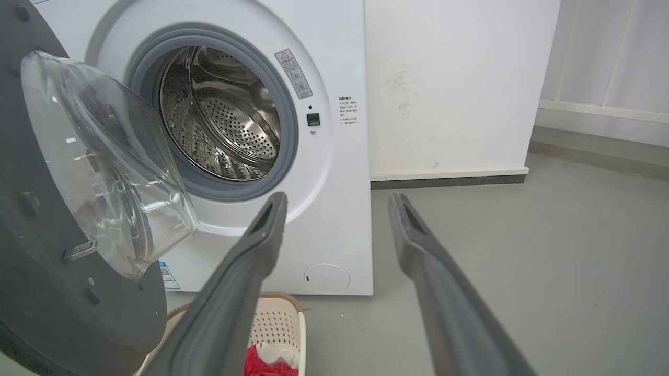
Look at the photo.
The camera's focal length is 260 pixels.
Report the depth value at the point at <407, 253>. roughly 8.6 centimetres
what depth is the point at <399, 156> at roughly 108.9 centimetres
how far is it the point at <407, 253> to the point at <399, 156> roughly 104.5 centimetres
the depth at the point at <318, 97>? roughly 44.7 centimetres
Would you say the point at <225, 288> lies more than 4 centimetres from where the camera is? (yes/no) yes
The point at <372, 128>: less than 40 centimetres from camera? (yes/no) no
